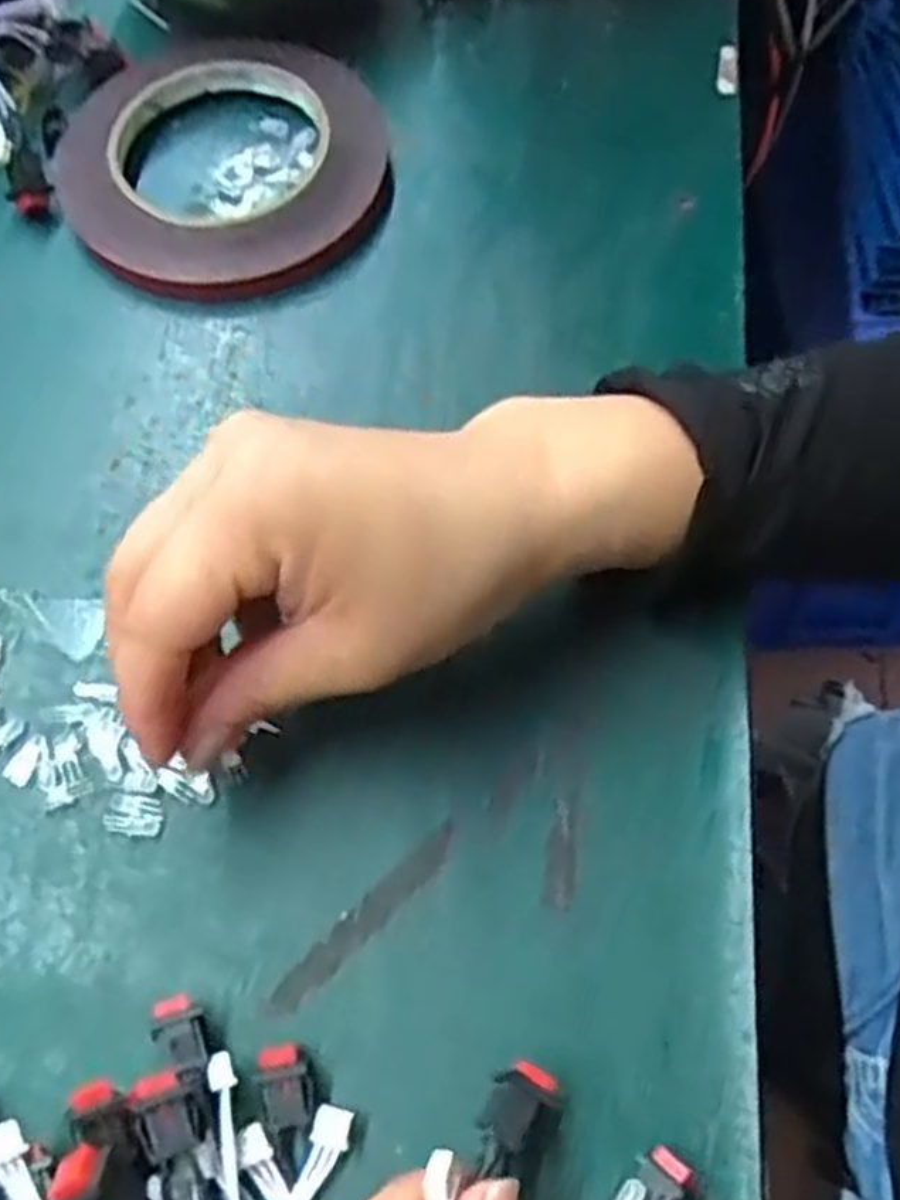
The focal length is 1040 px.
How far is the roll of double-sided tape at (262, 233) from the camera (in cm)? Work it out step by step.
Opposite edges: (53, 169), (389, 169)
Physical size ≈ 12.6 cm
Apparent size = 389 − 53 = 336 px
Depth = focal length × physical size / apparent size = 1040 × 12.6 / 336 = 39.0 cm
